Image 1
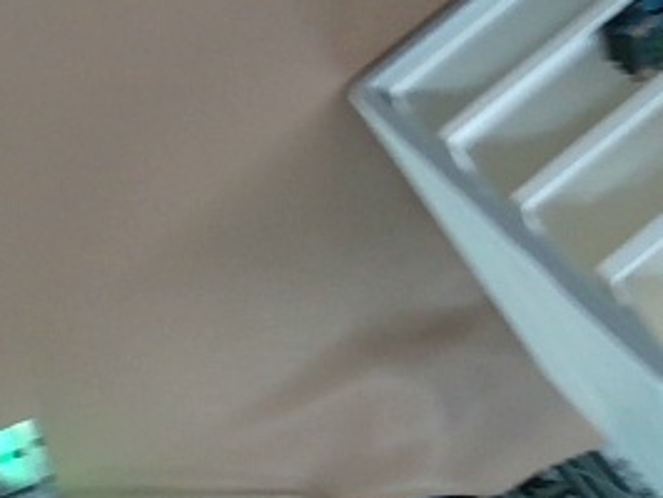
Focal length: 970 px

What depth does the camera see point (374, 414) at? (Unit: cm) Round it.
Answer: Around 77cm.
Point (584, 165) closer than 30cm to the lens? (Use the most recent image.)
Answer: No.
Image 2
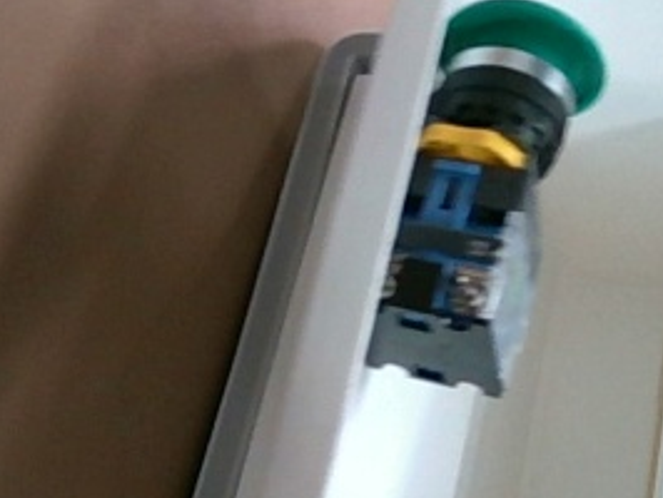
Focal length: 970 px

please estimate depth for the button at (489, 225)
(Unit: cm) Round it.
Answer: Around 19cm.
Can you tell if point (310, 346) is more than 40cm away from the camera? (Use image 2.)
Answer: No.
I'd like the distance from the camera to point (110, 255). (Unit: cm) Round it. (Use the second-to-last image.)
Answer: Around 58cm.
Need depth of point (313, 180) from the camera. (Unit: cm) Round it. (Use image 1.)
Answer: Around 61cm.
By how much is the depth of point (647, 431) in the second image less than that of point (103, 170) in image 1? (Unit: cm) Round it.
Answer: 23cm.
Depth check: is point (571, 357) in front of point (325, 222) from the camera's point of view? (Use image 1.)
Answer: Yes.
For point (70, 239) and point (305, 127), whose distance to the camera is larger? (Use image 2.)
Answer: Point (305, 127).
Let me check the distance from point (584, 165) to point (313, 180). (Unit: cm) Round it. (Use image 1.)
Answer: Around 19cm.
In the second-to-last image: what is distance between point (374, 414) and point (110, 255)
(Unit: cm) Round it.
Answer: Around 29cm.
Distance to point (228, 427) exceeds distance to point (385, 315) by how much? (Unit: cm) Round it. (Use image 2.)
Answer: Around 14cm.
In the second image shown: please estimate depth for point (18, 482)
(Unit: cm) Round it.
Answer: Around 23cm.
